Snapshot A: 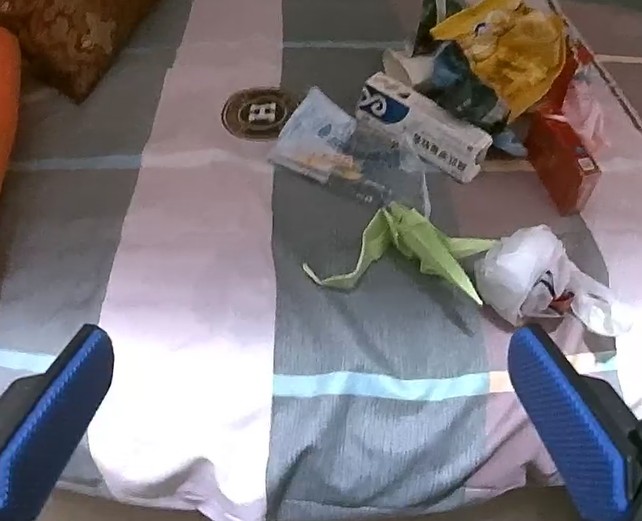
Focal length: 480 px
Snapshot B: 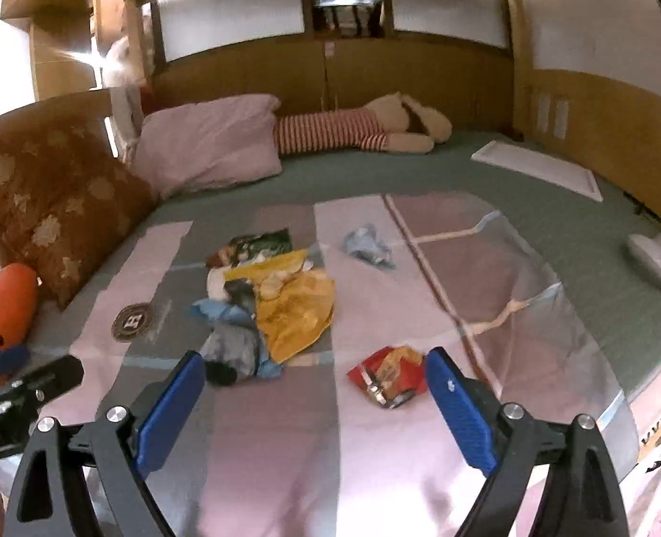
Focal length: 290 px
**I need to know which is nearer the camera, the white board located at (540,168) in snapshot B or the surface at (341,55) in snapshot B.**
white board located at (540,168) in snapshot B

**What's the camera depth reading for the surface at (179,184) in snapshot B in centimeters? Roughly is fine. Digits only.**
75

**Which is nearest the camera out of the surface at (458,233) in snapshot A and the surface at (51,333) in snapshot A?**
surface at (51,333) in snapshot A

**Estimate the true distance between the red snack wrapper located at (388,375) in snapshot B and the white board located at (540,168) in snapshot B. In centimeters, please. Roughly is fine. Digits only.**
101

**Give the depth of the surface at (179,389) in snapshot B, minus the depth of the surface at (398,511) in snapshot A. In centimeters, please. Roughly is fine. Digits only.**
-23

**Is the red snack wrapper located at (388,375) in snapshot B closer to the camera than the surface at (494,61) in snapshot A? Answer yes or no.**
Yes

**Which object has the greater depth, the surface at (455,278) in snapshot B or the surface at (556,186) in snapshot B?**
surface at (556,186) in snapshot B

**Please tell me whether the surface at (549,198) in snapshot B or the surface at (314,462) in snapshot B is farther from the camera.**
surface at (549,198) in snapshot B

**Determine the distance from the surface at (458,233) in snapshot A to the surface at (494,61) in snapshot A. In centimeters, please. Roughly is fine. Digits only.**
17

